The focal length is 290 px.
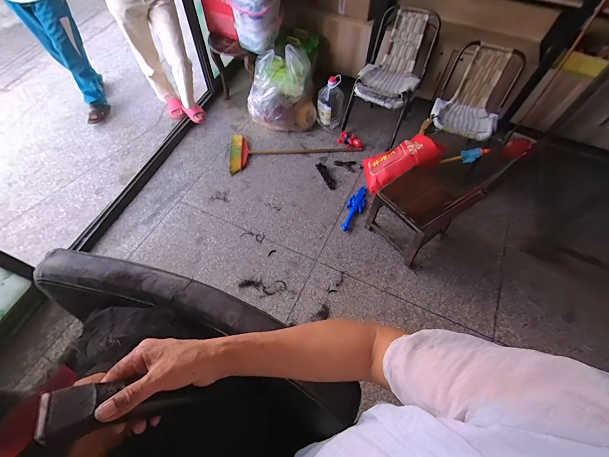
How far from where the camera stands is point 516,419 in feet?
0.62

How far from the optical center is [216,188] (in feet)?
5.71

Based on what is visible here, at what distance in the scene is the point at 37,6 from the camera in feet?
5.23

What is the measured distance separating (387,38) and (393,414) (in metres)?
2.05

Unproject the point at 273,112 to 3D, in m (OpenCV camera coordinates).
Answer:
(-0.199, -0.733, 1.805)

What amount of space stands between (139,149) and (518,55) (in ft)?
7.68

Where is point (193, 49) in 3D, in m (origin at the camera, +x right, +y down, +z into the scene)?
(-0.747, -1.208, 1.928)

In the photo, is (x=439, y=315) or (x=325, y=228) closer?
(x=439, y=315)

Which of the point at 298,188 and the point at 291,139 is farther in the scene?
the point at 291,139

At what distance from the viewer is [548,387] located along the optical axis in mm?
195

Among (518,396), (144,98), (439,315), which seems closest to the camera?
(518,396)

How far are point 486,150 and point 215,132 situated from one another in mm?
1708

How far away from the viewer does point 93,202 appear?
5.485 ft

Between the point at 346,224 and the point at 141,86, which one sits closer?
the point at 346,224

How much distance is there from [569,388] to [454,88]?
197.1 cm

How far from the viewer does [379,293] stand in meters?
1.43

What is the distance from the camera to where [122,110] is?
6.831 feet

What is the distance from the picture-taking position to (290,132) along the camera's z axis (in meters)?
1.97

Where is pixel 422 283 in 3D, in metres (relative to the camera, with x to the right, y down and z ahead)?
(0.600, 0.279, 1.457)

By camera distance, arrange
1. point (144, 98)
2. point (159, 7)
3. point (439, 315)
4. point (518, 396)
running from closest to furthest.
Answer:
point (518, 396)
point (439, 315)
point (159, 7)
point (144, 98)

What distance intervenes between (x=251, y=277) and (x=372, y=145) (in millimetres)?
1213

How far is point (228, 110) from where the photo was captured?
213.0cm

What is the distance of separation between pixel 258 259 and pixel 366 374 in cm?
119.2
